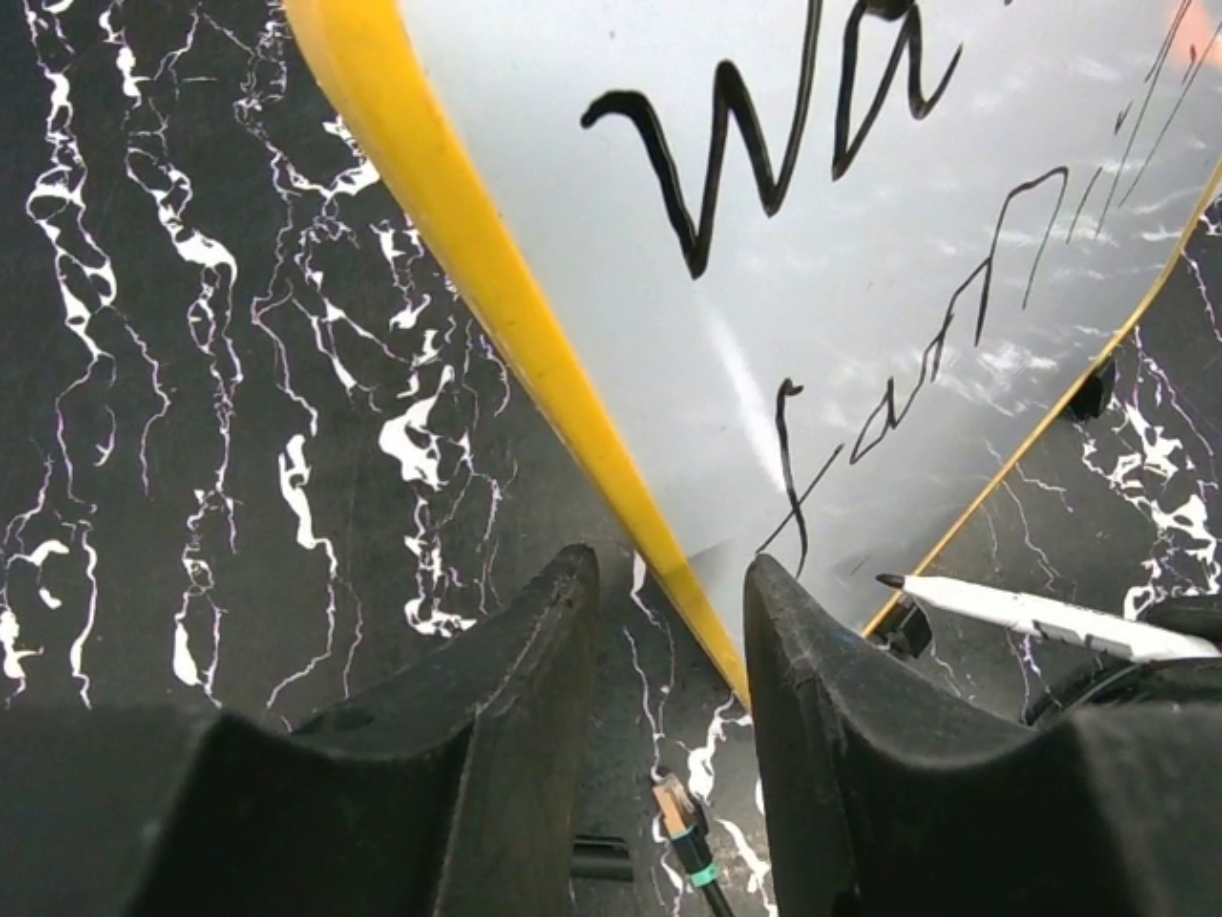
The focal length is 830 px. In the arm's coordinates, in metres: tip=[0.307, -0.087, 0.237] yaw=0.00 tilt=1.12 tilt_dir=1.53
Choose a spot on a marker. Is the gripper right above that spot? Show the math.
Marker: at (1035, 616)
Spot straight below the gripper: (666, 564)
Offset right in the image: about 0.095 m
Offset up in the image: about -0.006 m
Image right, in the arm's axes = (cos(yaw), sin(yaw)) = (cos(0.00), sin(0.00)) = (1.000, 0.000)
Image up, in the arm's axes = (-sin(yaw), cos(yaw)) = (0.000, 1.000)
Move = offset right * image right + offset up * image up = 0.095 * (1.000, 0.000) + (-0.006) * (0.000, 1.000) = (0.095, -0.006) m
Target = tip + move = (0.307, -0.087) + (0.095, -0.006) = (0.402, -0.093) m
Distance to move = sqrt(0.095^2 + (-0.006)^2) = 0.095 m
Lined up (within 0.02 m)? 0.095 >= 0.02, so no
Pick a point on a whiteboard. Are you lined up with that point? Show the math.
Whiteboard: at (848, 201)
Spot straight below the gripper: (666, 564)
Offset right in the image: about 0.021 m
Offset up in the image: about 0.043 m
Image right, in the arm's axes = (cos(yaw), sin(yaw)) = (cos(0.00), sin(0.00)) = (1.000, 0.000)
Image up, in the arm's axes = (-sin(yaw), cos(yaw)) = (0.000, 1.000)
Move = offset right * image right + offset up * image up = 0.021 * (1.000, 0.000) + 0.043 * (0.000, 1.000) = (0.021, 0.043) m
Target = tip + move = (0.307, -0.087) + (0.021, 0.043) = (0.328, -0.044) m
Distance to move = sqrt(0.021^2 + 0.043^2) = 0.048 m
Lined up (within 0.02 m)? 0.048 >= 0.02, so no
